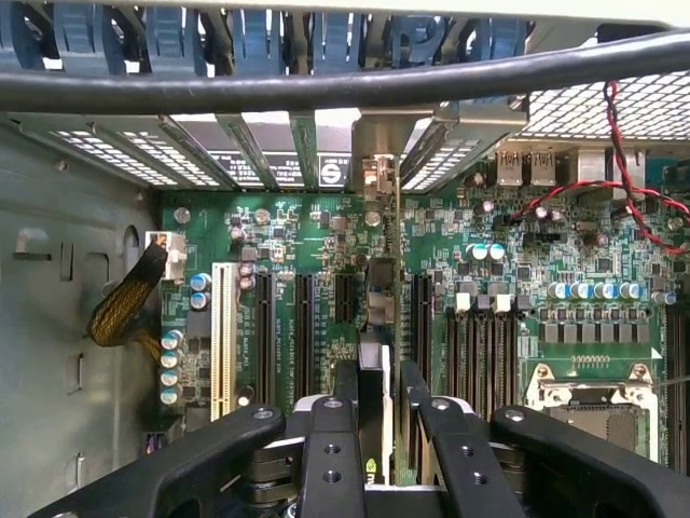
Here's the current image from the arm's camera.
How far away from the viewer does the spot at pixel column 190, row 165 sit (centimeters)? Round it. 17 cm.
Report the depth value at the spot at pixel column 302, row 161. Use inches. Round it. 7 in.
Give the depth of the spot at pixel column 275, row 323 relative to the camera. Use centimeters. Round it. 22 cm.
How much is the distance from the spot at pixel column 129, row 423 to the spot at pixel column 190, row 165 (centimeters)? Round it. 13 cm.
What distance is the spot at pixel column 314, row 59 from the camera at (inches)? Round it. 4 in.
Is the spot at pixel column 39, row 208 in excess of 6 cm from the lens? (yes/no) Yes.
